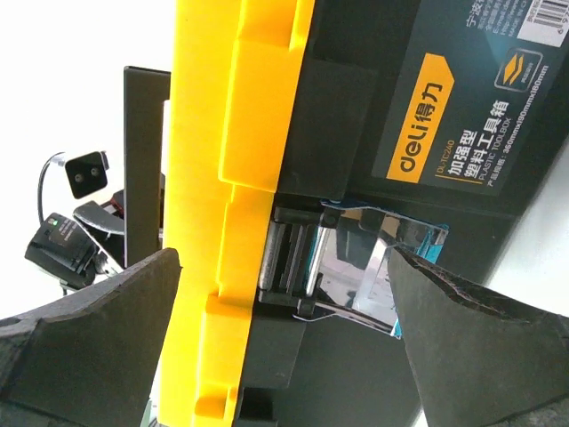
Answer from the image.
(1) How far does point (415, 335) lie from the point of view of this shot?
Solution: 11.8 cm
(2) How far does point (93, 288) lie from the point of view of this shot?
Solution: 9.7 cm
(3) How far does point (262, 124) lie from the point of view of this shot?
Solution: 12.7 cm
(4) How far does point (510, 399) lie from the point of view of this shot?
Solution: 7.0 cm
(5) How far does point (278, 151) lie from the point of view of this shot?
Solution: 13.2 cm
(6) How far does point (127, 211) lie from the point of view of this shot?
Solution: 21.6 cm
